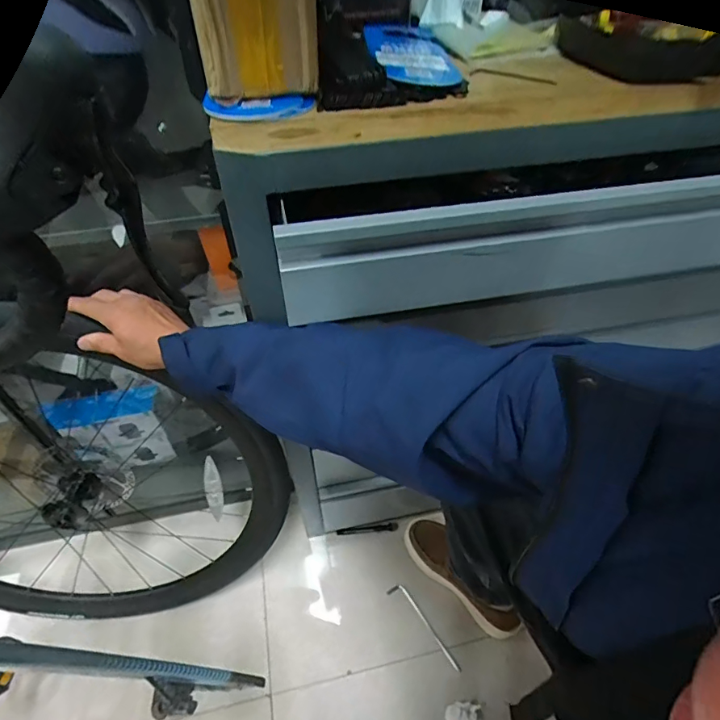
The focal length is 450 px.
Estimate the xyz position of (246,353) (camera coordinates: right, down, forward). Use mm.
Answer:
(-116, -6, 461)

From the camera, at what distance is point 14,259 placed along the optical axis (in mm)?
279

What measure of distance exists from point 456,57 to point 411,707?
39.28 inches

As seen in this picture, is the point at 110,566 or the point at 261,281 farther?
the point at 110,566

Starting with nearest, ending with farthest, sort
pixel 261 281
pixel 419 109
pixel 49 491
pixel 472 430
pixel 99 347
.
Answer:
pixel 472 430 < pixel 419 109 < pixel 261 281 < pixel 99 347 < pixel 49 491

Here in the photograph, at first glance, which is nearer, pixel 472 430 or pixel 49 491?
pixel 472 430

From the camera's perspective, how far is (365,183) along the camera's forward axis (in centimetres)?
45.7

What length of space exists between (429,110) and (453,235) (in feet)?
0.38

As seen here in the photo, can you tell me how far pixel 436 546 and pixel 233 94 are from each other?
839 millimetres

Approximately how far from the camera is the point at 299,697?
0.80 m

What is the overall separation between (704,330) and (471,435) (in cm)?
63.6

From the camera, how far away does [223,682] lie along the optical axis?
1.607ft

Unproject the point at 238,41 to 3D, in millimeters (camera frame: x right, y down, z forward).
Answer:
(-103, -270, 382)

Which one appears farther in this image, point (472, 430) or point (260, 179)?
point (260, 179)

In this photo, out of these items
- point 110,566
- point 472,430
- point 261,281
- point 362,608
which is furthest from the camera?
point 362,608

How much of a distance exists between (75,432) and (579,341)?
0.93 m

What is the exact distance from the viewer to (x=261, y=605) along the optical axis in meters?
0.91

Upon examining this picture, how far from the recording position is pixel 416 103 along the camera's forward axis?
1.361 ft

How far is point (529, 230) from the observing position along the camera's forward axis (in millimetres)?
451

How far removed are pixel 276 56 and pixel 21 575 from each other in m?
1.16

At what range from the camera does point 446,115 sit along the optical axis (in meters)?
0.42

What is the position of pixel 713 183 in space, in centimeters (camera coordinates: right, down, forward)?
(34.9, -17.4, 44.5)

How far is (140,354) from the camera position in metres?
0.53
